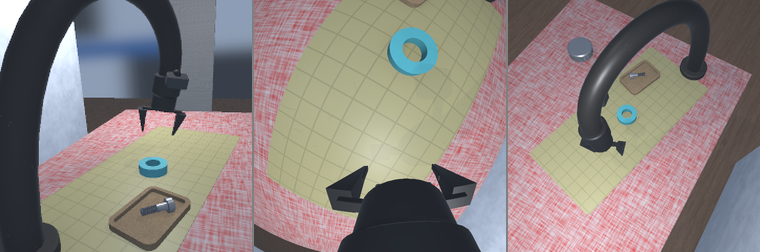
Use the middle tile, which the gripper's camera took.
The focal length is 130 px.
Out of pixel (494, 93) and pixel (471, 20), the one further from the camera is pixel (494, 93).
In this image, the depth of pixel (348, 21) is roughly 13.8 centimeters.
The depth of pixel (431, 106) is 17.7 centimeters.
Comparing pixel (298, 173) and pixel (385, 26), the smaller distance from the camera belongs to pixel (385, 26).
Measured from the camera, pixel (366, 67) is 15.7 centimeters away.
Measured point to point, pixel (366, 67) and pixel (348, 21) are 7.3 centimeters apart.
